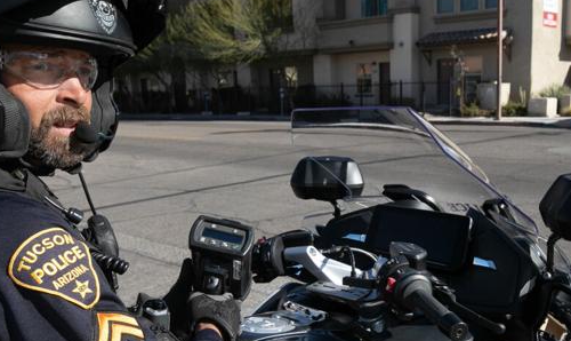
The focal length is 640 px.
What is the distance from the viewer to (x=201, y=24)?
36938mm

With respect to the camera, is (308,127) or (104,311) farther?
(308,127)

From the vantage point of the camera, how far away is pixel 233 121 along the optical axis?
102 feet

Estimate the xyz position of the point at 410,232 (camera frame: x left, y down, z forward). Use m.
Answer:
(-0.42, 0.21, 2.09)

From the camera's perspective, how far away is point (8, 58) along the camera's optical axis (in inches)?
60.5

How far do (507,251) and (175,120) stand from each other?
3558 centimetres

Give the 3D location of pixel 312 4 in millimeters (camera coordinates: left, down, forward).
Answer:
(-1672, -9039, 35910)

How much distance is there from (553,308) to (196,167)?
11.7 metres

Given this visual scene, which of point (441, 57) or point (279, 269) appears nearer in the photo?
point (279, 269)

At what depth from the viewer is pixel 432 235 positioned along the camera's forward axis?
6.59 ft

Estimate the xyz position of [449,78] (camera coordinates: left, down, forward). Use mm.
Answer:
(-8045, -4476, 30611)

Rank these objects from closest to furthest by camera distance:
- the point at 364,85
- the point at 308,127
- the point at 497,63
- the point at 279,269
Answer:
the point at 279,269 → the point at 308,127 → the point at 497,63 → the point at 364,85

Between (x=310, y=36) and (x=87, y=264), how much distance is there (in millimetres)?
35347

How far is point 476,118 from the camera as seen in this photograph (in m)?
25.8

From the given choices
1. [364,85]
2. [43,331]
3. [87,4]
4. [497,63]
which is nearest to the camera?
[43,331]

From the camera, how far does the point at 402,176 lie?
242cm

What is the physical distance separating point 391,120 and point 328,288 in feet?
2.83

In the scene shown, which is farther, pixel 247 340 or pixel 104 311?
pixel 247 340

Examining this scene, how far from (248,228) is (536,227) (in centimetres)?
104

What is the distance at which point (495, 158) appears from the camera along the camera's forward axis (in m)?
12.2

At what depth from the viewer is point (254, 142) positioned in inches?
682

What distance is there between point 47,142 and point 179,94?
149ft

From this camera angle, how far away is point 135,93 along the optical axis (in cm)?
4980
